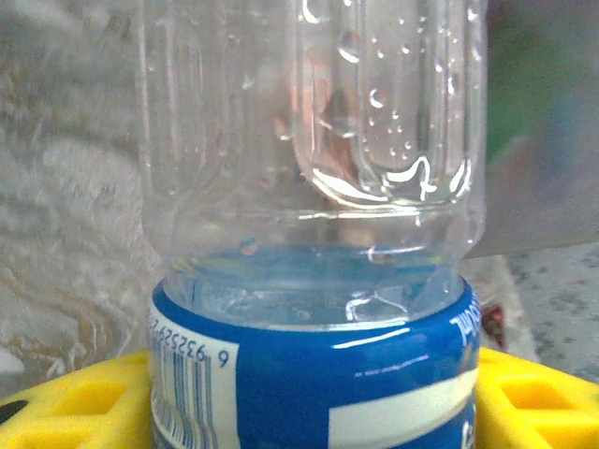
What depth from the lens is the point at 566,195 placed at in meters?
0.245

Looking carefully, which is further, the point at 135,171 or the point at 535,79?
the point at 135,171

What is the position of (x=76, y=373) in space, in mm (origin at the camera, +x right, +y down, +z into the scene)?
(-46, 30, 73)

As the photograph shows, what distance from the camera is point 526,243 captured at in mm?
299

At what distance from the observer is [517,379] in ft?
0.228

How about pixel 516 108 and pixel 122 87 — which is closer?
pixel 516 108

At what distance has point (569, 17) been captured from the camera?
18.7cm

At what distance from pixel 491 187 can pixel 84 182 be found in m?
0.279

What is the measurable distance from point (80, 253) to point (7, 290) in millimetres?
38

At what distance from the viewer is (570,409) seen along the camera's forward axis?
0.203ft

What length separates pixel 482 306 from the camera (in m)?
0.476

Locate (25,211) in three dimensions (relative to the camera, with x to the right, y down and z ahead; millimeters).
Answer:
(-157, -7, 205)

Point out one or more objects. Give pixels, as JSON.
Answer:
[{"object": "bottle", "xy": [314, 179]}]

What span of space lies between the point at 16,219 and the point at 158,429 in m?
0.196

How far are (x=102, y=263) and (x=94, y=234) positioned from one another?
19mm

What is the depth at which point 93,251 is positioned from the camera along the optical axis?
0.220 metres

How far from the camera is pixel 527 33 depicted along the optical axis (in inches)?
8.16

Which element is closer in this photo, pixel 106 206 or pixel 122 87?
pixel 106 206
